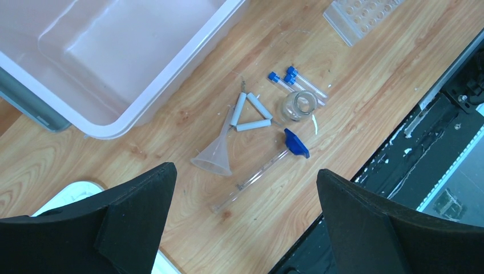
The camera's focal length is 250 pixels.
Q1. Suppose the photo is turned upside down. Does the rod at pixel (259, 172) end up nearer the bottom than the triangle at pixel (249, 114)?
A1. no

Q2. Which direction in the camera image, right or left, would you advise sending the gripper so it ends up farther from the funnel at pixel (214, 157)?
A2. right

